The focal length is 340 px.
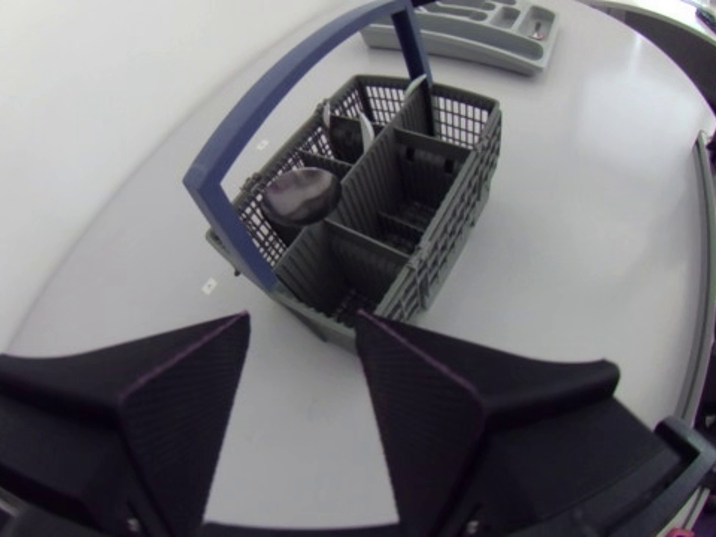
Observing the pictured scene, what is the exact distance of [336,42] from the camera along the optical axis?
0.151 m

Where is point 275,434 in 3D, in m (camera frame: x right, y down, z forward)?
(-0.068, 0.150, 0.269)

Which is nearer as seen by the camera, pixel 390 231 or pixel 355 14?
pixel 355 14

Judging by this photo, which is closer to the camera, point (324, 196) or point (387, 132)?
point (324, 196)

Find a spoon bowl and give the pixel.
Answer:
(300, 191)

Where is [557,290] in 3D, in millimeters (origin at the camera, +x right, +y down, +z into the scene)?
(185, 23, 274)

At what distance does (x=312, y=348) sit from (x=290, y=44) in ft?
2.273

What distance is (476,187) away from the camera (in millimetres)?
253

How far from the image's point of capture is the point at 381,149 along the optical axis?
0.820 ft

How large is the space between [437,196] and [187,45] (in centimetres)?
60.0

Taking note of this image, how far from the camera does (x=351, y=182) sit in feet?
0.775

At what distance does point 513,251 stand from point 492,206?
2.17 inches

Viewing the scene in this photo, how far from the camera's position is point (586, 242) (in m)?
0.285

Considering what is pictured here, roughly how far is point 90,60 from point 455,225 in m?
0.635

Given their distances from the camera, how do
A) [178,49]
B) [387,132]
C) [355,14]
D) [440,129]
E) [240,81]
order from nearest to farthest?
1. [355,14]
2. [387,132]
3. [440,129]
4. [178,49]
5. [240,81]

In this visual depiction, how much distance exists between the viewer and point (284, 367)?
0.983 ft

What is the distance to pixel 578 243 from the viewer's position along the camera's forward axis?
28.7 centimetres

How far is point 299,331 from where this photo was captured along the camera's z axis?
31.4cm
